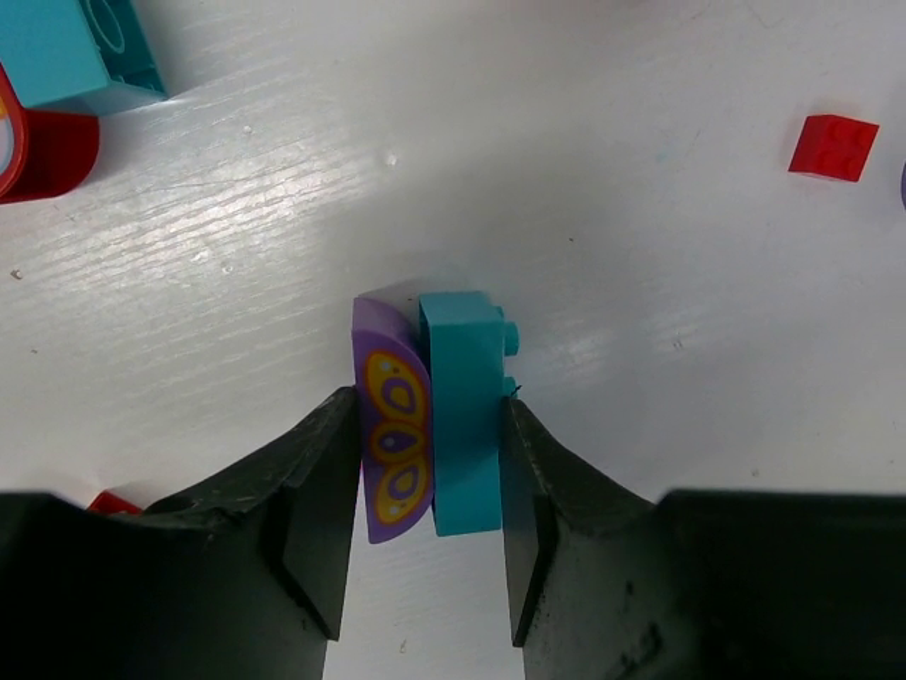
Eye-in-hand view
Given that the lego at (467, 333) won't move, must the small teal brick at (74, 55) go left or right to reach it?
Right.
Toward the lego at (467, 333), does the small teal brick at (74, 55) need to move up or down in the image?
Down.
